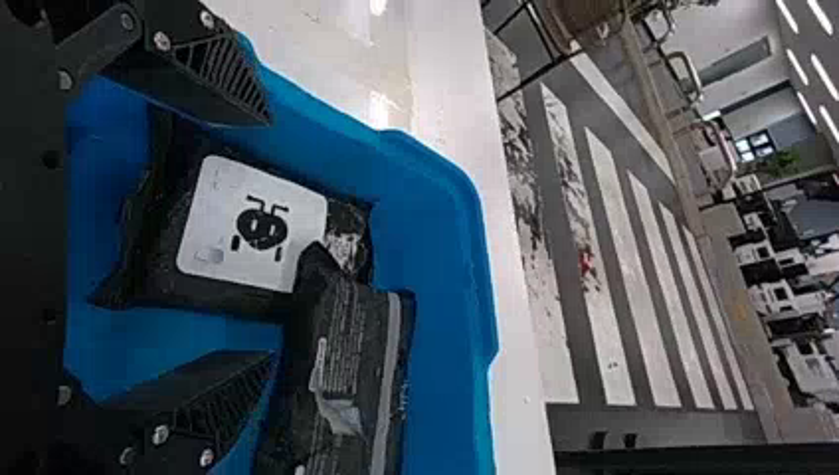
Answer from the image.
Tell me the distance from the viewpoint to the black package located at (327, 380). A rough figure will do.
Somewhere near 20 cm.
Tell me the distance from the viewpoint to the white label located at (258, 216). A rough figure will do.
Somewhere near 21 cm.
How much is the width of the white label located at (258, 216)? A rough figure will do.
Best guess: 6 cm.
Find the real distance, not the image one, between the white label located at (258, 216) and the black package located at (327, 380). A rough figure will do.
About 9 cm, straight-line.
